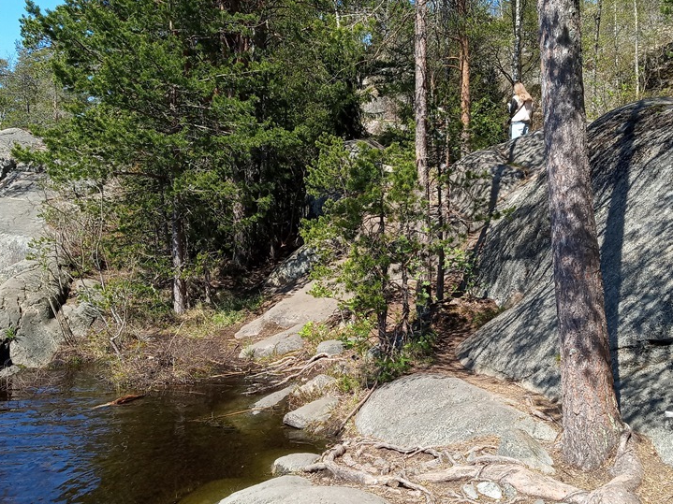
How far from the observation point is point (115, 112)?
12.6 metres

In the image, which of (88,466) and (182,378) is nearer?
(88,466)

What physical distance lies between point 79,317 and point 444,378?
10367mm

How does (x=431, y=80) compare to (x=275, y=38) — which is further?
(x=275, y=38)

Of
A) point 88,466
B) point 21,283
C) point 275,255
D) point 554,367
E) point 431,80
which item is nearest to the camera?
point 554,367

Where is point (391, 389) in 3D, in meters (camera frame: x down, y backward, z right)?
(1.98, -7.56, 0.82)

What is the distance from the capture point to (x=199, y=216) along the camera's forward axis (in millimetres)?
14828

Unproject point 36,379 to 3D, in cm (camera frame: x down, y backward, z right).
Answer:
(264, -1183, -624)

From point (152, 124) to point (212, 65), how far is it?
96.1 inches

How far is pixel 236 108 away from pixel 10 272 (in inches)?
319

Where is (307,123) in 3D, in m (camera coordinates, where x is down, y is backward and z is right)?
(-4.07, -16.32, -0.88)

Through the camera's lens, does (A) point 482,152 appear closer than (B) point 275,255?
Yes

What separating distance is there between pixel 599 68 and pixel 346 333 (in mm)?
19433

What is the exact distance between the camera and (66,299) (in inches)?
567

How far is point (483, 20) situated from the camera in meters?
9.17

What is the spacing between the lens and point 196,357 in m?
12.0

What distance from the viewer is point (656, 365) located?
5.16m

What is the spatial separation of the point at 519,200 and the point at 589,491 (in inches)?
258

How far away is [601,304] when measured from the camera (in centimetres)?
488

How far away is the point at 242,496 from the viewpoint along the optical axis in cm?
528

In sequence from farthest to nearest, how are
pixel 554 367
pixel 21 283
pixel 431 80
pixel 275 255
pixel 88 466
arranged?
pixel 275 255, pixel 21 283, pixel 431 80, pixel 88 466, pixel 554 367

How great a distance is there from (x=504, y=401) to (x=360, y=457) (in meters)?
1.82

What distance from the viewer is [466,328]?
921 centimetres
